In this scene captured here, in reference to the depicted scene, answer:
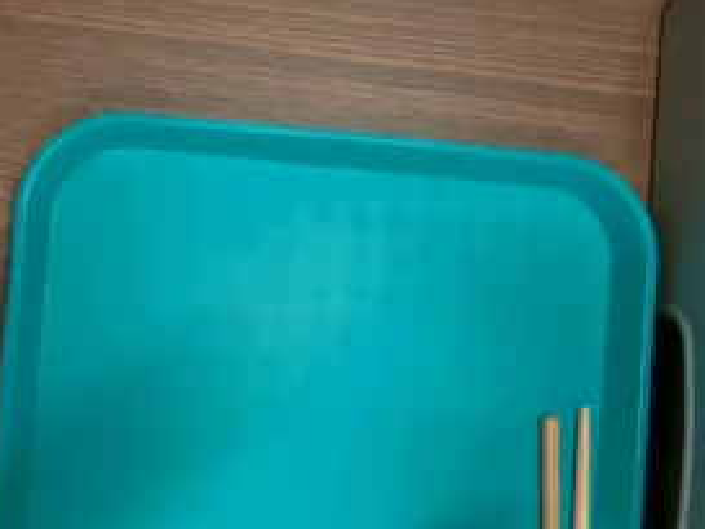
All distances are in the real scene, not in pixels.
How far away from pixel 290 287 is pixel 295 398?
5.3 cm

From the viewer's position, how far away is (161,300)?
384 millimetres

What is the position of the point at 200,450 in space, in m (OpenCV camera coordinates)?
(-0.071, 0.087, 0.384)

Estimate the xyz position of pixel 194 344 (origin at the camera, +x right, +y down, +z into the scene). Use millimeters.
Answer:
(-74, 37, 387)

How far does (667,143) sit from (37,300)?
0.31 metres

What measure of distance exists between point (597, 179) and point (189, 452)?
0.23 metres

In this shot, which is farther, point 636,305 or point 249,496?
point 636,305

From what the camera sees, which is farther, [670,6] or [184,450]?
[670,6]

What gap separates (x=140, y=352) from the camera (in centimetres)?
38.0

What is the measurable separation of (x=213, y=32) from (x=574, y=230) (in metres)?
0.20

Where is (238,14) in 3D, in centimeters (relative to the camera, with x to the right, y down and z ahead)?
(-5.5, -12.0, 40.5)

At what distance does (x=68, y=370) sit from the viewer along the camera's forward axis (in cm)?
37.0

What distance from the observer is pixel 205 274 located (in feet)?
1.28

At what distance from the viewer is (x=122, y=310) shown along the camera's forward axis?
1.242 feet

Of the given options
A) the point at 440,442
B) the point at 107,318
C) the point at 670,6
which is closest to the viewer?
the point at 107,318

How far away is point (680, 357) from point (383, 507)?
0.15 metres

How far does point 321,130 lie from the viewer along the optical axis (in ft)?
1.31

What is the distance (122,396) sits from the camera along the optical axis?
37.6 centimetres

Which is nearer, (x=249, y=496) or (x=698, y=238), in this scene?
(x=249, y=496)

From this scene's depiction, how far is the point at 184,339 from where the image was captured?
0.39 metres

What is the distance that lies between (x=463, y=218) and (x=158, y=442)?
182 mm

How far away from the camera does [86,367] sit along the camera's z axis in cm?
37.2

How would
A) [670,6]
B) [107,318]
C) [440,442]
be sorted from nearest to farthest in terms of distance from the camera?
1. [107,318]
2. [440,442]
3. [670,6]
